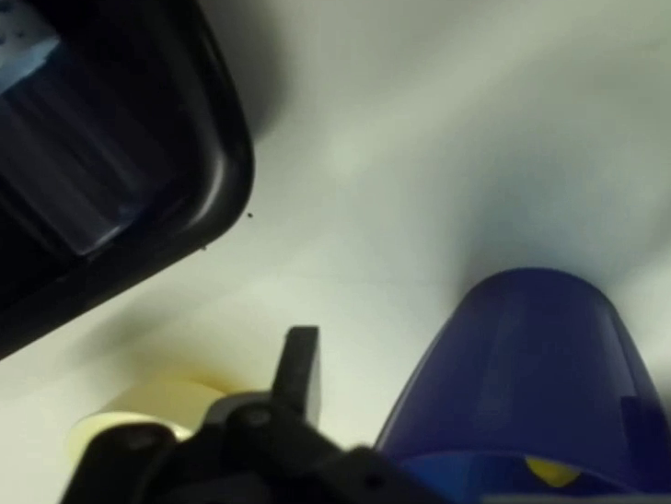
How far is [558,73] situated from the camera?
0.164m

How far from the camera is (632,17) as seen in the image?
152mm

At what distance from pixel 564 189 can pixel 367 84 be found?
60mm

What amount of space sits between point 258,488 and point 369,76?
4.38 inches

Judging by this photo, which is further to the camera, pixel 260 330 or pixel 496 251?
pixel 260 330

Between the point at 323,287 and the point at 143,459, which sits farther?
the point at 323,287

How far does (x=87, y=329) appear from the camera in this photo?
272 millimetres

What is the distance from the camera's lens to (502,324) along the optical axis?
172mm

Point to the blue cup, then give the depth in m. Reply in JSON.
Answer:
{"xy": [531, 369], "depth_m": 0.153}

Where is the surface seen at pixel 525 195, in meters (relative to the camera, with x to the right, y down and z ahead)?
(0.053, -0.016, 0.186)

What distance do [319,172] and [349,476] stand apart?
0.121 metres

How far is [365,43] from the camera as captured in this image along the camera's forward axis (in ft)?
0.568

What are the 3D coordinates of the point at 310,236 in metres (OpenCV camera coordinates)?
(-0.008, -0.005, 0.215)

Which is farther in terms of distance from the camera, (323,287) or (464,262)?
(323,287)

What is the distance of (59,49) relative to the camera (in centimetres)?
18.6

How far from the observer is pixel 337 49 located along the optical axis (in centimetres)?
17.6

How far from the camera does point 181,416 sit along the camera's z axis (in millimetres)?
244

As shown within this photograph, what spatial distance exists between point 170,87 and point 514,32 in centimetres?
8.4
